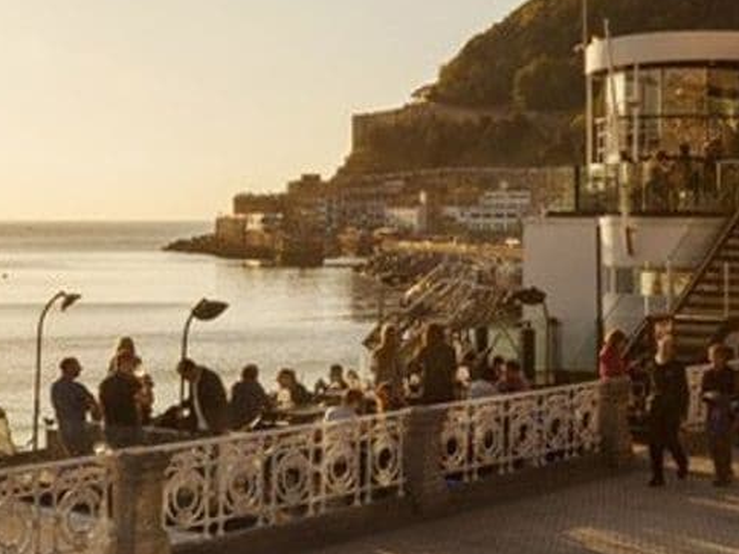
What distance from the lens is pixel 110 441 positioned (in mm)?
16203

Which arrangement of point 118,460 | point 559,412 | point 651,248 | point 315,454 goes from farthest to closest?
point 651,248 → point 559,412 → point 315,454 → point 118,460

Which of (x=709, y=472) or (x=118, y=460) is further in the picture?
(x=709, y=472)

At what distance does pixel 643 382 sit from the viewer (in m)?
22.0

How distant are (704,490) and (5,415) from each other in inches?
428

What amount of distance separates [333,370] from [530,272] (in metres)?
7.01

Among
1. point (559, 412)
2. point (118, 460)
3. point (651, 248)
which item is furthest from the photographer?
point (651, 248)

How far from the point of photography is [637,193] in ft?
98.5

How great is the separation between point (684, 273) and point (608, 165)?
162 inches

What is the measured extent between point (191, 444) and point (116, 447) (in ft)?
10.7

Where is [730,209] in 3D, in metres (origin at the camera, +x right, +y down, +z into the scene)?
(7.21, -1.34, 28.90)

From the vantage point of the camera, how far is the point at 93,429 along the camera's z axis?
17308 mm

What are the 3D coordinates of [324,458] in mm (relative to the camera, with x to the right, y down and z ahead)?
(-450, 1814, 14329)

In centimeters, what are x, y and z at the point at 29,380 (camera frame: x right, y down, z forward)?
(-1576, 482, 6655)

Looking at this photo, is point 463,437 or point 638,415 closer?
point 463,437

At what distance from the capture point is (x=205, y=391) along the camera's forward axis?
18.2m

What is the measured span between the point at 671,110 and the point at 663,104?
0.23 metres

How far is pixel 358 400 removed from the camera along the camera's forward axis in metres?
18.5

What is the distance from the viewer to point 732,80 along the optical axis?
33.9m

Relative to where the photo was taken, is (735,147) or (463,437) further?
(735,147)

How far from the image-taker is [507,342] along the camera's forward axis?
2947cm

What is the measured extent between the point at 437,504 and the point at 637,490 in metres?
2.91

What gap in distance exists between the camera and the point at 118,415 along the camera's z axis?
16.6 metres
